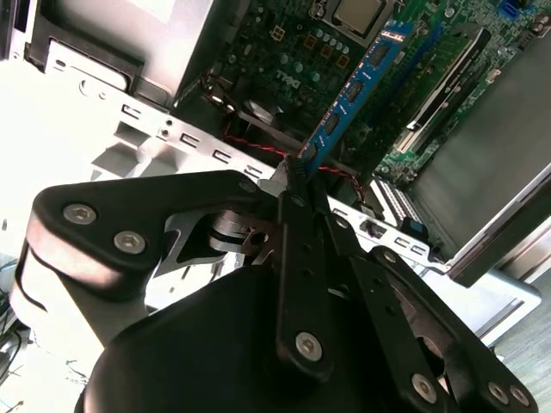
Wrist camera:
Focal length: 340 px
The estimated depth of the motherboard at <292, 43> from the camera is 32.1cm.
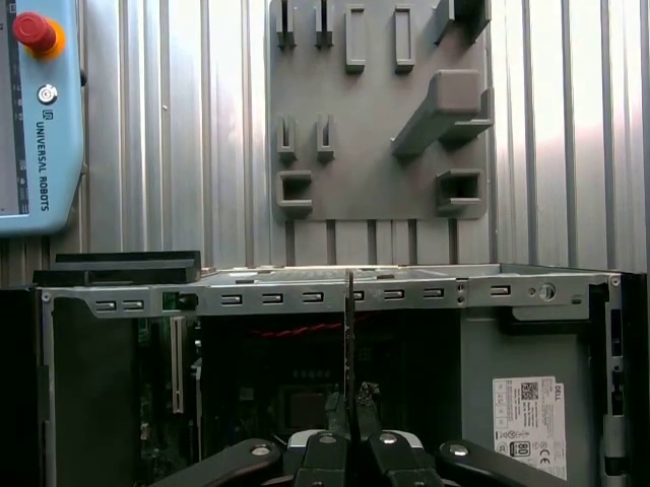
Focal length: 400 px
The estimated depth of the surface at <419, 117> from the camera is 28.5cm.
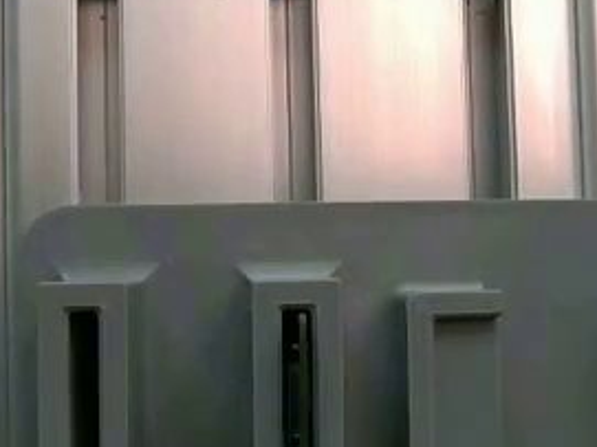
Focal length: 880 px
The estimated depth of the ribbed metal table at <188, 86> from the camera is 17.6cm.
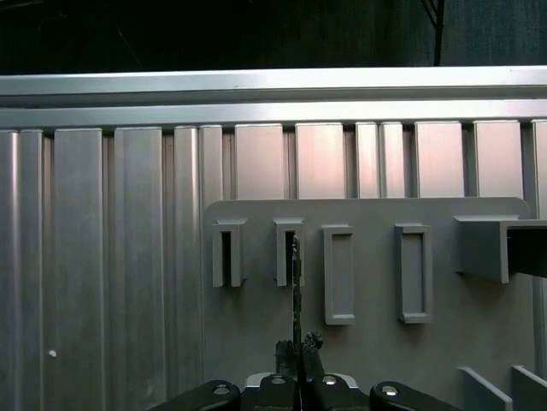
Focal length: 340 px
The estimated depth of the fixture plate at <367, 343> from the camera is 21.2cm.
